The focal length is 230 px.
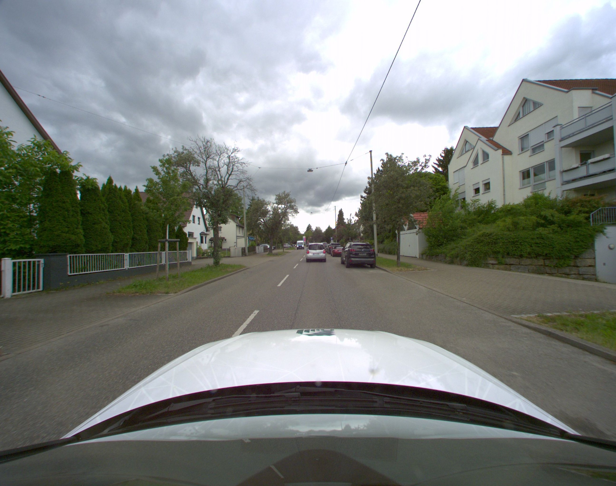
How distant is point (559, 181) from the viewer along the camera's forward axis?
14.4 metres

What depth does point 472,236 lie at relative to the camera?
13804mm

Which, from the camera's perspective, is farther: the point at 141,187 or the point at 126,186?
the point at 126,186

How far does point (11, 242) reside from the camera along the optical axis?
25.2 feet

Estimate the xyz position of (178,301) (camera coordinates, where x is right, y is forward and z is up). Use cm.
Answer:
(-400, 686, -175)

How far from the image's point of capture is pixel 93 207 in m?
9.72

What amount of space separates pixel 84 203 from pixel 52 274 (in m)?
3.18

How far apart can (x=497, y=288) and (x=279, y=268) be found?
1129 centimetres

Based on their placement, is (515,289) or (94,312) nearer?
(94,312)

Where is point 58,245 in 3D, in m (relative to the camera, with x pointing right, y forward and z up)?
(-9.13, 8.29, -0.12)

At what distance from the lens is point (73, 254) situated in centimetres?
887

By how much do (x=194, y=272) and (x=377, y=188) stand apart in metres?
11.3

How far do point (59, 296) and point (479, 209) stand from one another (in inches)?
949

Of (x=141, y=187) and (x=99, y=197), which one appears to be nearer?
(x=141, y=187)

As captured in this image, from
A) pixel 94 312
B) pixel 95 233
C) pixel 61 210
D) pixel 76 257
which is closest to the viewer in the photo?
pixel 94 312

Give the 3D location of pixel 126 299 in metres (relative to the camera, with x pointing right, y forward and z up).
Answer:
(-5.74, 7.12, -1.76)

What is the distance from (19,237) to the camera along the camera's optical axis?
7.82 m

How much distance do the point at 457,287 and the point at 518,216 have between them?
828 centimetres

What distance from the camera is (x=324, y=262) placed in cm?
1805

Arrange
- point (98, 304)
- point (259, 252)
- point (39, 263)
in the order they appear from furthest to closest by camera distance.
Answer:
point (259, 252) → point (39, 263) → point (98, 304)

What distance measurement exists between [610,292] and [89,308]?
1353 centimetres

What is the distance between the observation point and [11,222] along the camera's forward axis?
8.21 metres

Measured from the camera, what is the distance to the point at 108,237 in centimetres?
999
